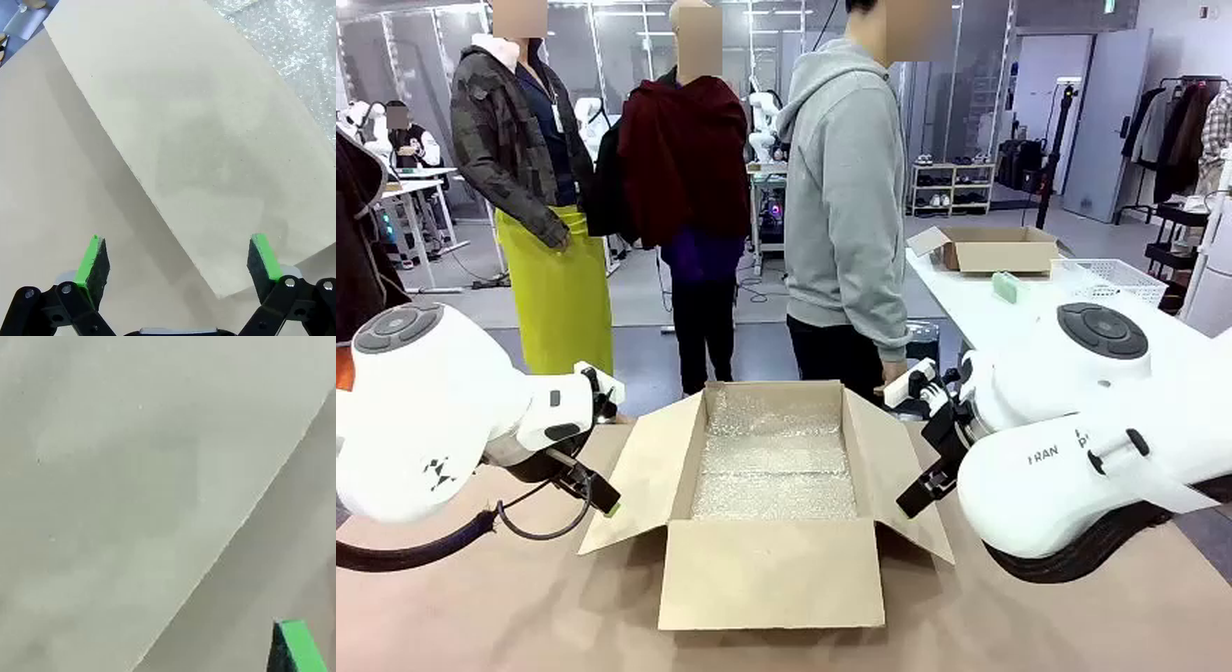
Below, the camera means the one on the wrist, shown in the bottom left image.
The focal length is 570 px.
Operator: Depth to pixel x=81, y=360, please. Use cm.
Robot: Around 15.7 cm
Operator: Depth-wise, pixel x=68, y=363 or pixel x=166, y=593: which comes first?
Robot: Pixel x=68, y=363
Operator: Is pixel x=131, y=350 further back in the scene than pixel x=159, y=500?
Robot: No
